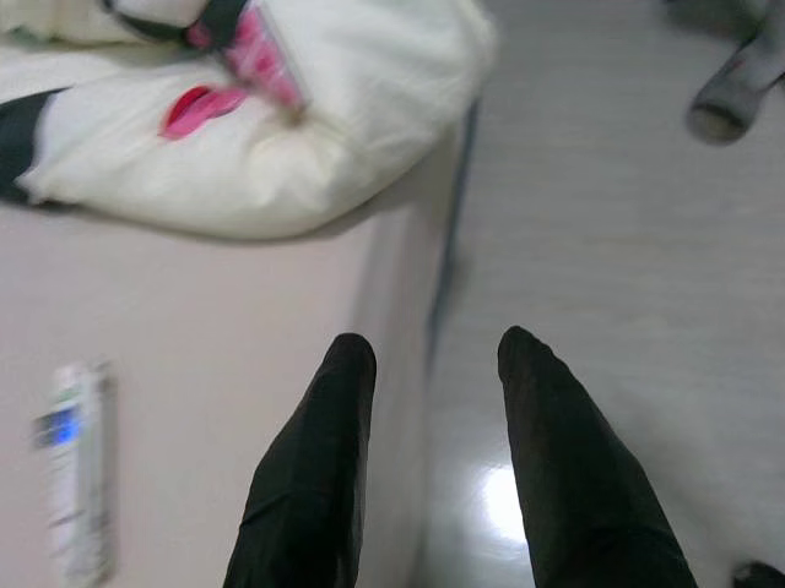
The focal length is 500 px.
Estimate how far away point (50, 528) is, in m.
0.311
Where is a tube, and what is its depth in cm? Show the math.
Position in the image: (76, 472)
Edges: (49, 475), (115, 475)
Size in the image = 115 - 49 = 66 px
True size: about 4.5 cm
Depth = focal length * true size / size in the image = 500 * 4.5 / 66 = 34.1 cm
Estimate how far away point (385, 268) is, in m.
0.416
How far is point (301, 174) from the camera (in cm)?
35.5
